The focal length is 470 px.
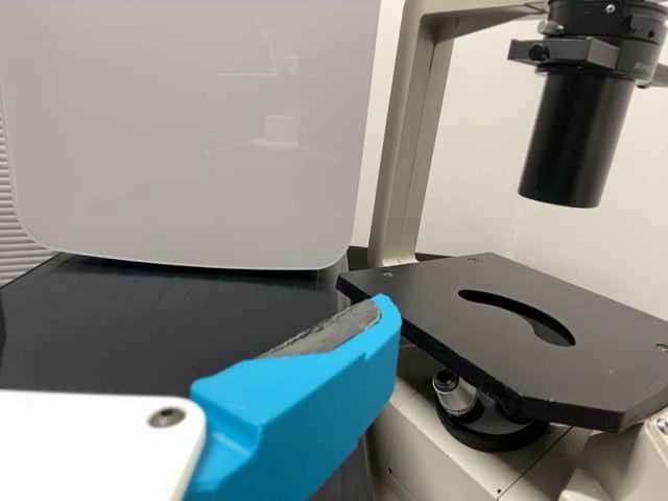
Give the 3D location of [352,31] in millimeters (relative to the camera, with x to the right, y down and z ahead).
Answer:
(16, -187, 406)

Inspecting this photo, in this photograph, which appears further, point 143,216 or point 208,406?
point 143,216

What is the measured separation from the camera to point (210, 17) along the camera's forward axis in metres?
0.402

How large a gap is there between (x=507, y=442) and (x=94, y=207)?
41.8 centimetres

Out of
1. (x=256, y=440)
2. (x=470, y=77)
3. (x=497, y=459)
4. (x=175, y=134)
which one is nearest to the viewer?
(x=256, y=440)

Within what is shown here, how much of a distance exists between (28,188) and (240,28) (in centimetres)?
25.5

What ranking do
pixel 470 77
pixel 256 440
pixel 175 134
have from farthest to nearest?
pixel 470 77 > pixel 175 134 > pixel 256 440

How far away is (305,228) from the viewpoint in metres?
0.476

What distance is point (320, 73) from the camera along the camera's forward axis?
0.418 meters

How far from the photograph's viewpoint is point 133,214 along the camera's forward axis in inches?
18.47

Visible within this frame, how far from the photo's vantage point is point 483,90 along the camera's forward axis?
82.2cm

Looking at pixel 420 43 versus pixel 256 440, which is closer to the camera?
pixel 256 440

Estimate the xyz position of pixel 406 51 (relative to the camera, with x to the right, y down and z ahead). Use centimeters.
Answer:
(6.3, -17.2, 41.1)

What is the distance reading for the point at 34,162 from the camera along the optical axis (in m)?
0.446

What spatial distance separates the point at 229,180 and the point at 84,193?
14.1 cm

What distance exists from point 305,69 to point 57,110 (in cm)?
22.7

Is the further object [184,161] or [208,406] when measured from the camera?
[184,161]

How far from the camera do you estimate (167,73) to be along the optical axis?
1.373 feet

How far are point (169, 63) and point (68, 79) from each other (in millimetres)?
92

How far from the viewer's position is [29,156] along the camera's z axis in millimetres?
443

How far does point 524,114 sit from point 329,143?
20.97 inches

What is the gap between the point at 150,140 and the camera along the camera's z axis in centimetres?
44.1

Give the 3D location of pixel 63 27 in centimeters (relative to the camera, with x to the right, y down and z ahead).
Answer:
(-23.2, -19.0, 40.4)
